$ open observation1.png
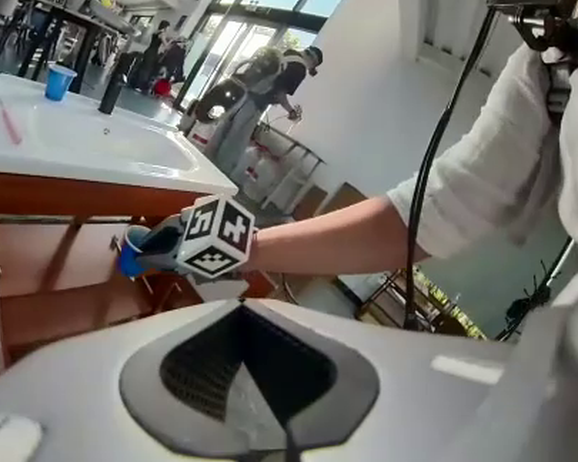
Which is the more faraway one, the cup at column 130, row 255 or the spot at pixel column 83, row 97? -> the spot at pixel column 83, row 97
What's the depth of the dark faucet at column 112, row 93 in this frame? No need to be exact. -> 366 mm
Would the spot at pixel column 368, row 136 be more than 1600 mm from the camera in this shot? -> yes
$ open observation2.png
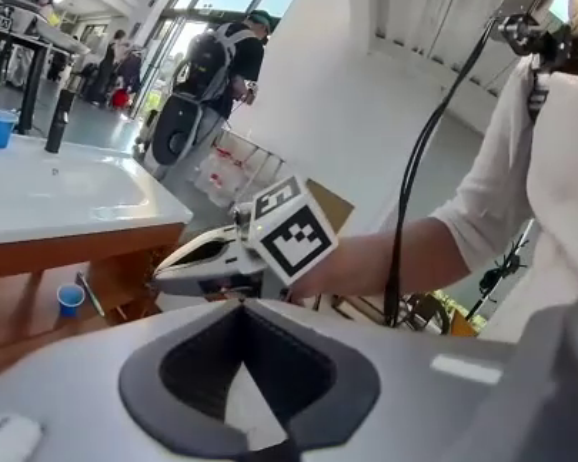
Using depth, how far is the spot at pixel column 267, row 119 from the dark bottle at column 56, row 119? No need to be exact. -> 2414 mm
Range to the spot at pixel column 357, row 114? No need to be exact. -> 2192 mm
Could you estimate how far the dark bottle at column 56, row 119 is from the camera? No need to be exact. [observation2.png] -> 282 mm
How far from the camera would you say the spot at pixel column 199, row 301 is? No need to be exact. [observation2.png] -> 570 mm
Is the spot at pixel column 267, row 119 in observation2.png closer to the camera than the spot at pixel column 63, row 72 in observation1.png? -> no
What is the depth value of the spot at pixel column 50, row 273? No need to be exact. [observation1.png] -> 332 mm
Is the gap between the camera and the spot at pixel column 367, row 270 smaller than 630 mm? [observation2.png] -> yes
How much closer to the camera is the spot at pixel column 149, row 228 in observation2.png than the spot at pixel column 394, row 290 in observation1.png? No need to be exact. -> 1859 mm
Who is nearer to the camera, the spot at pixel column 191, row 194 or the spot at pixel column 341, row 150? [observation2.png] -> the spot at pixel column 191, row 194
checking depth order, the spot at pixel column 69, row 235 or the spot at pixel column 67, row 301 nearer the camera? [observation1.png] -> the spot at pixel column 69, row 235
